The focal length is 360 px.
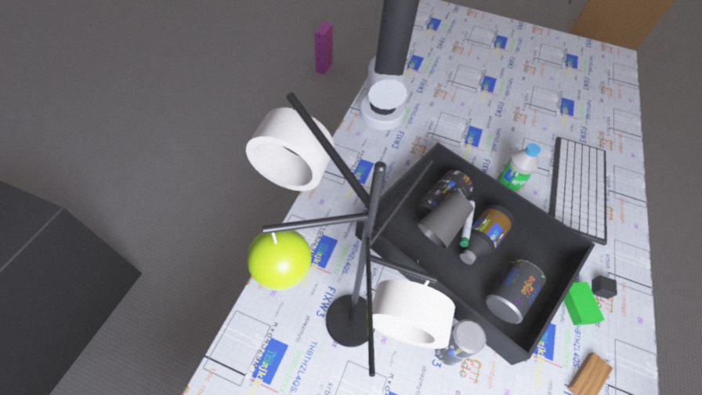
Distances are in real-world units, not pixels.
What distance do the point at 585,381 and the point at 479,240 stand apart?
1.015 feet

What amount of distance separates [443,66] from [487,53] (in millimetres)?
177

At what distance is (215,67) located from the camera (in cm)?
233.7

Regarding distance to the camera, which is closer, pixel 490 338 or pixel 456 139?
pixel 490 338

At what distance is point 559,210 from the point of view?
86.5 cm

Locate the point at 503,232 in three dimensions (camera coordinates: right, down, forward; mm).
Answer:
(328, 75, 777)

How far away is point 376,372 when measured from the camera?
66.9 centimetres

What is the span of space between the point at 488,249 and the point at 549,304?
0.505 feet

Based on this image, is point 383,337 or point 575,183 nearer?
point 383,337

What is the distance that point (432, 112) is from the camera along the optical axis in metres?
1.048

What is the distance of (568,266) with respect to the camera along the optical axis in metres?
0.789

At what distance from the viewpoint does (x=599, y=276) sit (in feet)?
2.500

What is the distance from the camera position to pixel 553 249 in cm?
82.2

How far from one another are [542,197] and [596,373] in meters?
0.401

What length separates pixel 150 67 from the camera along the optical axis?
7.565 feet

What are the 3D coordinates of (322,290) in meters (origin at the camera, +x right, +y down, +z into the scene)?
(-0.059, 0.192, 0.748)

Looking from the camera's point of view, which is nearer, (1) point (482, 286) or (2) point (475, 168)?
(1) point (482, 286)
